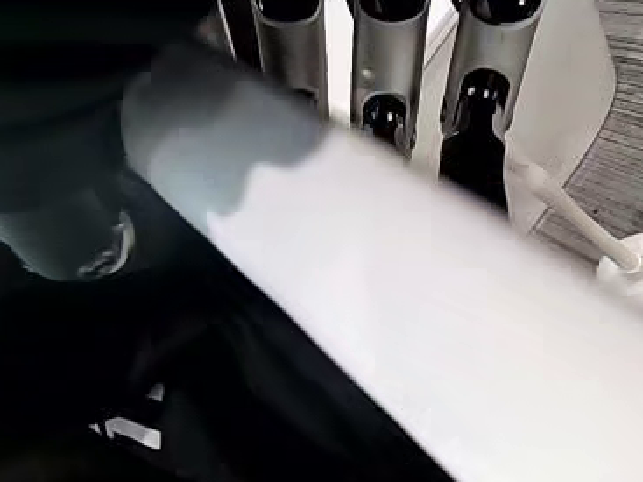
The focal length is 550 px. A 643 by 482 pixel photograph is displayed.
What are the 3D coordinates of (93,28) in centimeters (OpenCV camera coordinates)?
(-2.5, -2.3, 6.3)

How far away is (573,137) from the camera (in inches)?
32.69

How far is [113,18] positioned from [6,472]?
152mm

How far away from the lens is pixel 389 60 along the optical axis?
0.417 feet

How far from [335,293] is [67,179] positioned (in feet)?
0.148

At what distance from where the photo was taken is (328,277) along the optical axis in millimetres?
80

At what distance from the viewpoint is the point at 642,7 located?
0.914 meters

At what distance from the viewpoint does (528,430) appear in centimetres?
6.5

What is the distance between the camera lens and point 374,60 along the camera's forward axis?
0.127 m

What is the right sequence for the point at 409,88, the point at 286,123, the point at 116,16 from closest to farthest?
the point at 116,16 < the point at 286,123 < the point at 409,88

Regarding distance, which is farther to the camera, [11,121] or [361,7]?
[361,7]

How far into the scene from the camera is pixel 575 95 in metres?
0.802

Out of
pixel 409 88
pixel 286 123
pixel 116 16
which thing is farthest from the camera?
pixel 409 88

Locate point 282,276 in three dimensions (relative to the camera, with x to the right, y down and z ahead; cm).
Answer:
(-0.6, 0.5, 8.4)

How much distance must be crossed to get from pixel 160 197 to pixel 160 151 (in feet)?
0.035

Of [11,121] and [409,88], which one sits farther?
[409,88]

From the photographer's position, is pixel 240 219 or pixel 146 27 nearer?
pixel 146 27

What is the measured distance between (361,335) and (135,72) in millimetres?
46

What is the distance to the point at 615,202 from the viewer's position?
81.4 cm

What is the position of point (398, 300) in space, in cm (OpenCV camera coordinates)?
(1.1, 0.8, 7.5)

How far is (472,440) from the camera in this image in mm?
68

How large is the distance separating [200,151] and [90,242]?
0.029 meters
